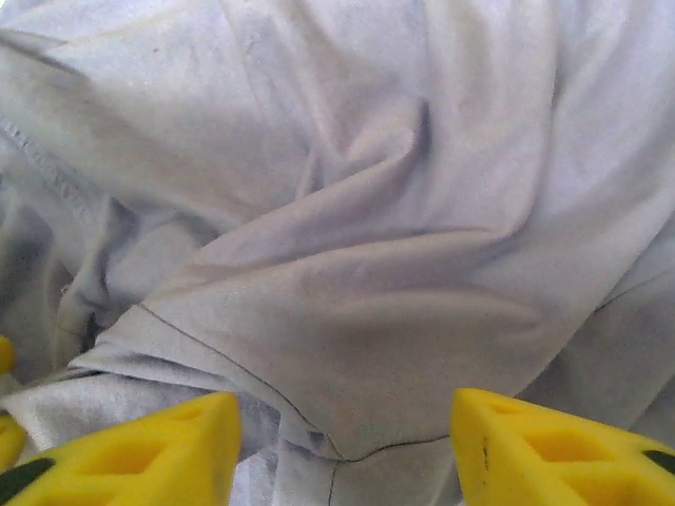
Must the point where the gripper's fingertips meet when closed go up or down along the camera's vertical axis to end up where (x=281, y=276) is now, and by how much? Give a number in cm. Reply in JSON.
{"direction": "up", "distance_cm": 2.8}

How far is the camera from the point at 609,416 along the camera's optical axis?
0.148 m

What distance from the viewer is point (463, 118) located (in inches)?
5.81

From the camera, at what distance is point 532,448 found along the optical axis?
0.217ft

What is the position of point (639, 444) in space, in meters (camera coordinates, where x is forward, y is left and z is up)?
(0.065, -0.048, -0.031)

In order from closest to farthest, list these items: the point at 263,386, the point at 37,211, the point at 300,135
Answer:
the point at 263,386 → the point at 300,135 → the point at 37,211

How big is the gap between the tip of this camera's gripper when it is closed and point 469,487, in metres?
0.030

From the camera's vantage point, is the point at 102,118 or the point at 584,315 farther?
the point at 102,118

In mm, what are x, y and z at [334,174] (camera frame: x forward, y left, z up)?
(169, 2, 32)

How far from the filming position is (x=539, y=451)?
72 millimetres

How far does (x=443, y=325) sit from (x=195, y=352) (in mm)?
84

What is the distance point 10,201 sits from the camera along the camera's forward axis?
7.93 inches

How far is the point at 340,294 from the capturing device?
0.139 metres

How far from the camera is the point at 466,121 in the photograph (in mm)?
147

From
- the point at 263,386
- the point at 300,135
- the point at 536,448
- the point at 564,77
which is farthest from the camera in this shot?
the point at 300,135

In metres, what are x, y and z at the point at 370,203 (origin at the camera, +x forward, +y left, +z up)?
(0.161, -0.012, 0.019)

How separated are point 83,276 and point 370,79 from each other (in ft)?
0.494

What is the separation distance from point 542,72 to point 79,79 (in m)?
0.211

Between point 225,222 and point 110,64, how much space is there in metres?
0.110

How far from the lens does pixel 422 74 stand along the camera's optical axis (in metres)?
0.161

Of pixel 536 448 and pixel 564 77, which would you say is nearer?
pixel 536 448

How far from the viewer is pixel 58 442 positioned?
12.3 cm

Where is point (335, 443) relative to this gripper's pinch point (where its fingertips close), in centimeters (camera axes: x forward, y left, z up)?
(4.0, 0.3, -2.6)

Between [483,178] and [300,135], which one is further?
[300,135]

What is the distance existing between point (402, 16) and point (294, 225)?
0.093 m

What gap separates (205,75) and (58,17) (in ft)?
0.337

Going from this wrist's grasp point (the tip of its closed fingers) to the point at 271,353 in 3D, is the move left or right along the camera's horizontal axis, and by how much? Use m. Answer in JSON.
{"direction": "left", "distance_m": 0.024}
